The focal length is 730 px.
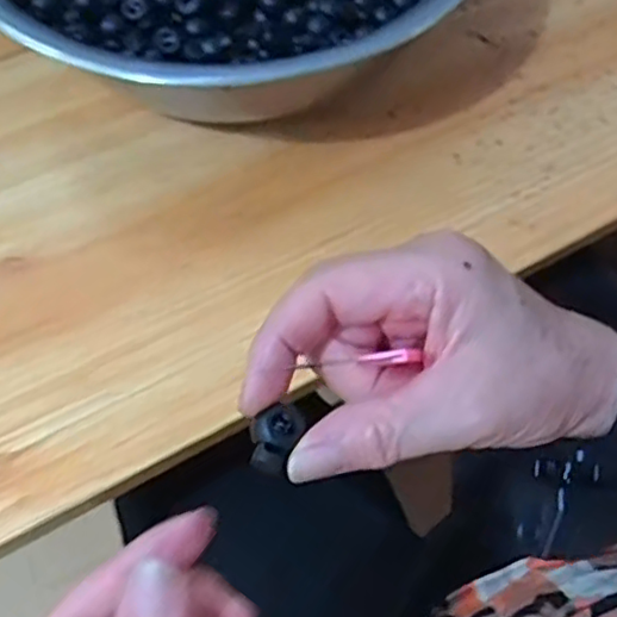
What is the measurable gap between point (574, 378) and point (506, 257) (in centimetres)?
20.1

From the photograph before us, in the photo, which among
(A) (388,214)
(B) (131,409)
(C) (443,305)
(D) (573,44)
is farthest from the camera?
(D) (573,44)

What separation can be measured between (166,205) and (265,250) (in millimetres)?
68

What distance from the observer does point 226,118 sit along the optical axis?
1.593 feet

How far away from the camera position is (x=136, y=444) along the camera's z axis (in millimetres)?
385

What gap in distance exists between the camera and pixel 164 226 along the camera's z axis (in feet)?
1.48

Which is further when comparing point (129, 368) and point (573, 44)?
point (573, 44)

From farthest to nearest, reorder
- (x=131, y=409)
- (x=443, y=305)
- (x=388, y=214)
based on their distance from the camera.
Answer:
(x=388, y=214), (x=131, y=409), (x=443, y=305)

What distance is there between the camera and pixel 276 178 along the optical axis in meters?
0.47

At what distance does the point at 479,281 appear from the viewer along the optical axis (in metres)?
0.24

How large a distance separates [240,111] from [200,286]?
0.417 feet

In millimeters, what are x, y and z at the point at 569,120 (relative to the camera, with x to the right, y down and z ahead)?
(180, -129, 483)

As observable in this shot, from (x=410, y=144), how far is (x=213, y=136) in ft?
0.42

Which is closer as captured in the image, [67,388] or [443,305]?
[443,305]

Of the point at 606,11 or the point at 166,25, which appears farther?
the point at 606,11

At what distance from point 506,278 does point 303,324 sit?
71 mm

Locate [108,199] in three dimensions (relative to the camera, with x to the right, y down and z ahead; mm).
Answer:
(-120, -67, 461)

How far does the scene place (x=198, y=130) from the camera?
48.8cm

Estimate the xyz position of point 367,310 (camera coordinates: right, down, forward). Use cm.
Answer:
(2.0, 0.1, 24.0)

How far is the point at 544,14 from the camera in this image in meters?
0.54

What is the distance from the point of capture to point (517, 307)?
0.24 meters

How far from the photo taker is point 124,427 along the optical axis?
1.283ft

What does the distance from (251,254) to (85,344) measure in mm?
106
